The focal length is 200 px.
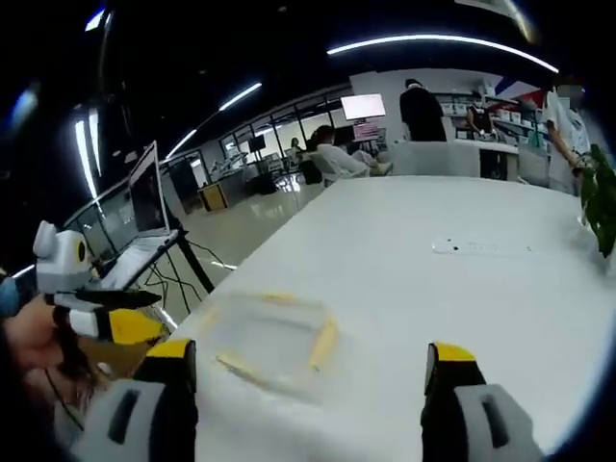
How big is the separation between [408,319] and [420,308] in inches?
1.06

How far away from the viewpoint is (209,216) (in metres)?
4.24

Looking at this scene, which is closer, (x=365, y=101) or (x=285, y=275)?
(x=285, y=275)

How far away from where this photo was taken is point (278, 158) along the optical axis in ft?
15.25

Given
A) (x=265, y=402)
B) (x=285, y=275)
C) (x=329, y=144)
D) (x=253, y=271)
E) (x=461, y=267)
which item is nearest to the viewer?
(x=265, y=402)

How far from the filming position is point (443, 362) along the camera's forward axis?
0.220 ft

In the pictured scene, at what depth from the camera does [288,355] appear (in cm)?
25.8

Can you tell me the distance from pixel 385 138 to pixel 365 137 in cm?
151.1

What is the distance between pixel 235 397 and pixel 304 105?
5.28 m

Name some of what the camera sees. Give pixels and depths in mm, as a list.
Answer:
- yellow latch (323, 344): 263 mm
- container (273, 337): 294 mm

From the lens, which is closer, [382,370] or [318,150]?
[382,370]

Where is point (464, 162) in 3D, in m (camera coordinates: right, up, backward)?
(0.718, 0.394, -0.675)

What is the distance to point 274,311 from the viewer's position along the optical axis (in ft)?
1.13

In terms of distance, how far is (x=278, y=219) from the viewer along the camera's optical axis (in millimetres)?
2805

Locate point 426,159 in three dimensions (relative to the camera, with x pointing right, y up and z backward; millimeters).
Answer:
(554, 415, -777)

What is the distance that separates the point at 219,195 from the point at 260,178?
1017 mm

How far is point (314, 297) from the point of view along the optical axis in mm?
350

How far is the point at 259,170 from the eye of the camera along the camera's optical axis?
179.76 inches
